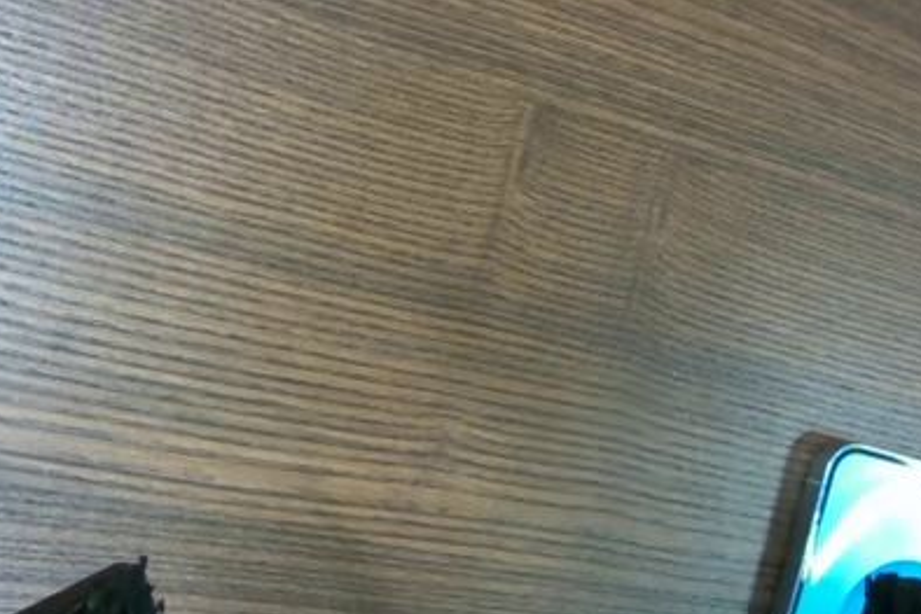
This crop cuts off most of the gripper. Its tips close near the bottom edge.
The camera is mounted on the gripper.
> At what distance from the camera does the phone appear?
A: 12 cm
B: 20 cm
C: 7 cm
B
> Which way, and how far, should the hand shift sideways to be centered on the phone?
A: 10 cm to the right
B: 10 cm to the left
A
